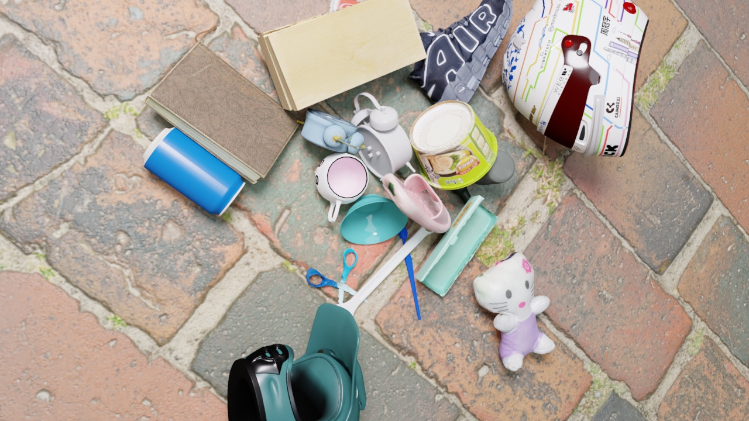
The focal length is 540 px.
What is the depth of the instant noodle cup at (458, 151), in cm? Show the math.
Opposite edges: (423, 112), (478, 180)
Physical size parallel to the image plane: about 15.5 cm
Size in the image = sqrt((478 - 423)^2 + (180 - 112)^2) = 87 px
Depth = focal length * physical size / size in the image = 540 * 15.5 / 87 = 96.2 cm
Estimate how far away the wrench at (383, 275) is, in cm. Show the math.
Opposite edges: (345, 309), (429, 231)
Physical size parallel to the image plane: about 20.9 cm
Size in the image = sqrt((429 - 345)^2 + (309 - 231)^2) = 115 px
Depth = focal length * physical size / size in the image = 540 * 20.9 / 115 = 98.1 cm
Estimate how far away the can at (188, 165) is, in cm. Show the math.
Opposite edges: (152, 141), (233, 201)
Physical size parallel to the image plane: about 16.0 cm
Size in the image = sqrt((233 - 152)^2 + (201 - 141)^2) = 101 px
Depth = focal length * physical size / size in the image = 540 * 16.0 / 101 = 85.5 cm
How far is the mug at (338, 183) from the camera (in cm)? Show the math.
Opposite edges: (334, 153), (334, 221)
Physical size parallel to the image plane: about 11.8 cm
Size in the image = 221 - 153 = 68 px
Depth = focal length * physical size / size in the image = 540 * 11.8 / 68 = 93.7 cm
